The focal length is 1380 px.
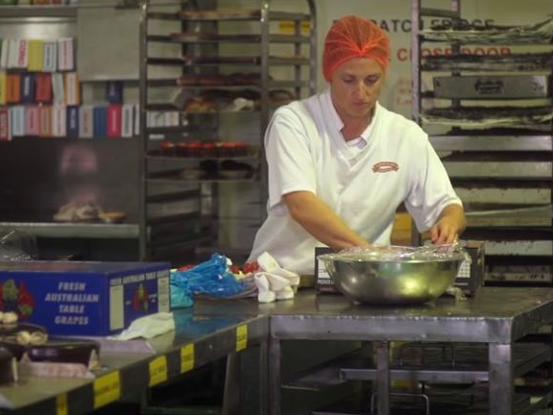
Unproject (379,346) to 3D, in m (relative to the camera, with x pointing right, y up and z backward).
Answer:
(0.28, -0.38, -3.78)

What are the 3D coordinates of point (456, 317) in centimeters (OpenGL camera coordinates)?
(48, -29, -367)

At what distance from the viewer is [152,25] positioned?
7791mm

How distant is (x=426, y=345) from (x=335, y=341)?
0.30 m

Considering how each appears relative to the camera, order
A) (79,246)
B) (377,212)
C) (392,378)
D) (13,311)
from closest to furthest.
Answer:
1. (13,311)
2. (392,378)
3. (377,212)
4. (79,246)

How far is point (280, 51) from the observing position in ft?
26.0

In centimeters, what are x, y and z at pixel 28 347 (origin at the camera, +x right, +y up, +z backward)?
(-52, -29, -288)

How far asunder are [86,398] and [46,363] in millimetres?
135

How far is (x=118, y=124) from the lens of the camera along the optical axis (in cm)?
794

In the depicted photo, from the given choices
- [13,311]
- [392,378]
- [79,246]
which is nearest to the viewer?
[13,311]

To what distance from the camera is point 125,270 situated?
3.30 meters

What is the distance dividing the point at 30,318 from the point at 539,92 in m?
3.59

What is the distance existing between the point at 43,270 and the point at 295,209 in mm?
1322

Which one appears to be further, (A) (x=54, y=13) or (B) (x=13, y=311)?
(A) (x=54, y=13)

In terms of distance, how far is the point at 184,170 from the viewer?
24.4ft

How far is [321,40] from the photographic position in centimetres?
782

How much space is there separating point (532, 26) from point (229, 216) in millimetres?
2399

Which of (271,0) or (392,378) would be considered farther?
(271,0)

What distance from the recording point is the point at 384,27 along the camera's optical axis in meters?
7.73

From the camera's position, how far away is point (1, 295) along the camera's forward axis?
328 centimetres

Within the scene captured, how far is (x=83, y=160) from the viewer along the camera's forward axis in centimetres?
843

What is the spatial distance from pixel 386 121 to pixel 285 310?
1.10 meters

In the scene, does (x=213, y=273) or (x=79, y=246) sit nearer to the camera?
(x=213, y=273)
